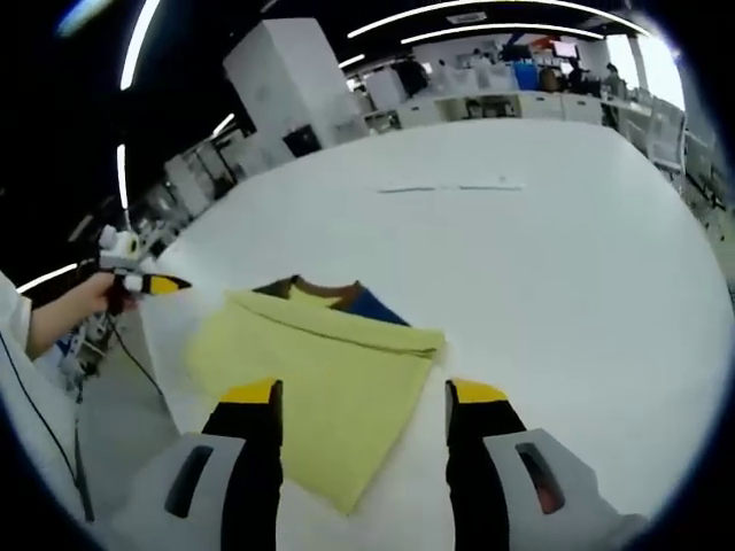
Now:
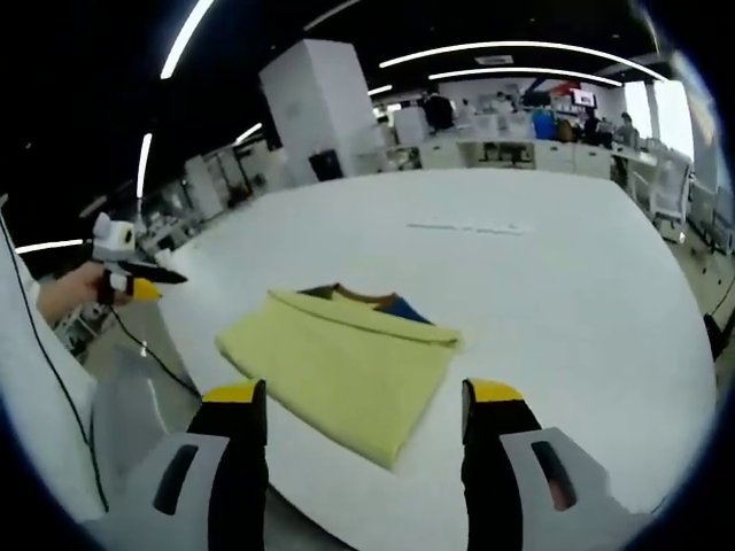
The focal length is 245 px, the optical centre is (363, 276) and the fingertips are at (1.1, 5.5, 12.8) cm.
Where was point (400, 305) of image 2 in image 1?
[364, 298]
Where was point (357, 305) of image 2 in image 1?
[315, 303]
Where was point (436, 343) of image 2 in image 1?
[408, 351]
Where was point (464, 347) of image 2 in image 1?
[446, 355]
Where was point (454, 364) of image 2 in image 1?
[432, 381]
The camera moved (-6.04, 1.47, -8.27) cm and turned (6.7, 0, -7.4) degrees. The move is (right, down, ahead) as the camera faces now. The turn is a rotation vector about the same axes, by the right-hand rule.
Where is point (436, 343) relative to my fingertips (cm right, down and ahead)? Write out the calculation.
Match in image 1: (408, 351)
Lens distortion: small
With the camera's turn undone = (408, 351) rotated by (-6.7, 0, 7.4) degrees = (398, 389)
Shift in y = 389 - 343 = 46 px
Pixels from centre = 389 - 276 = 113 px
Depth = (focal length * move down - pixels from centre * move ahead) / shift = (245 * 1.47 - 113 * (-8.27)) / 46 = (360.15 - (-934.51)) / 46 = 1294.66 / 46 = 28.1 cm
Right of the camera ~ 8.9 cm
Down from the camera ~ 8.2 cm
From the fingertips = (right, down, depth) - fingertips = (8.9, 8.2, 28.1) - (1.1, 5.5, 12.8) = (7.8, 2.7, 15.3) cm
If I closed now, would that point be between the fingertips? no
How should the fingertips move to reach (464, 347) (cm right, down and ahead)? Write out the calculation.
Match in image 1: (446, 355)
Lens distortion: small
With the camera's turn undone = (446, 355) rotated by (-6.7, 0, 7.4) degrees = (437, 399)
Shift in y = 399 - 347 = 52 px
Pixels from centre = 399 - 276 = 123 px
Depth = (focal length * move down - pixels from centre * move ahead) / shift = (245 * 1.47 - 123 * (-8.27)) / 52 = (360.15 - (-1017.21)) / 52 = 1377.36 / 52 = 26.5 cm
Right of the camera ~ 12.0 cm
Down from the camera ~ 8.5 cm
From the fingertips = (right, down, depth) - fingertips = (12.0, 8.5, 26.5) - (1.1, 5.5, 12.8) = (10.9, 3.0, 13.7) cm
If I closed now, would that point be between the fingertips? no
